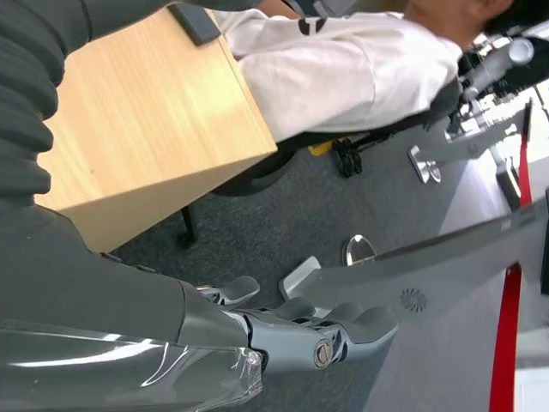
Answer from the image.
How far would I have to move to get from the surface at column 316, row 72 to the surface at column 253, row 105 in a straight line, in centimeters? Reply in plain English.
The distance separating the surface at column 316, row 72 and the surface at column 253, row 105 is roughly 10 centimeters.
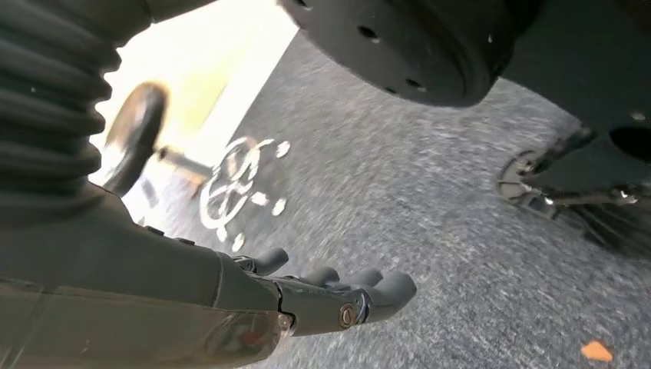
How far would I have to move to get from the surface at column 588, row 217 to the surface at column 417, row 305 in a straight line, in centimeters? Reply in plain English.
The distance separating the surface at column 588, row 217 and the surface at column 417, row 305 is roughly 26 centimeters.
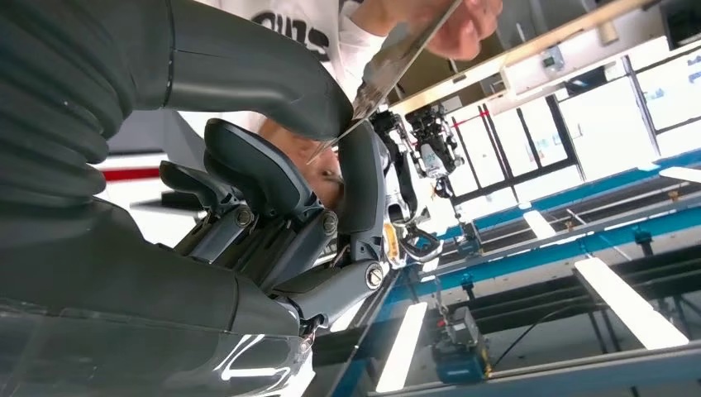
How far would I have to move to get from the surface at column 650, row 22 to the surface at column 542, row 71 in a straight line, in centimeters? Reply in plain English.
The distance separating the surface at column 650, row 22 and the surface at column 542, row 71 is roughly 71 centimeters.
